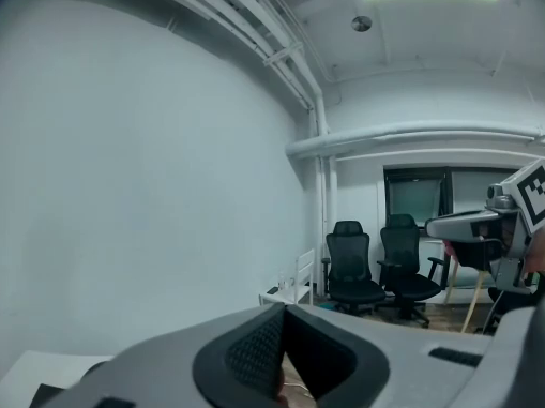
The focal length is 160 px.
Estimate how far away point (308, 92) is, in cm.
184.0
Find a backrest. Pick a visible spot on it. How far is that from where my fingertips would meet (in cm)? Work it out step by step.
Where the fingertips would meet: at (295, 301), depth ≈ 11.0 cm
Backrest: at (348, 244), depth ≈ 185.9 cm
Ahead = object depth − fingertip depth = 185.9 − 11.0 = 174.9 cm
Right of the fingertips ≈ 76.0 cm
Down from the fingertips ≈ 15.3 cm
Straight-line distance = √(ahead² + right² + down²) = √(174.9² + 76.0² + 15.3²) = 191.3 cm
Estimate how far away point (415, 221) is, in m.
2.030
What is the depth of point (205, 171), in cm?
103.0
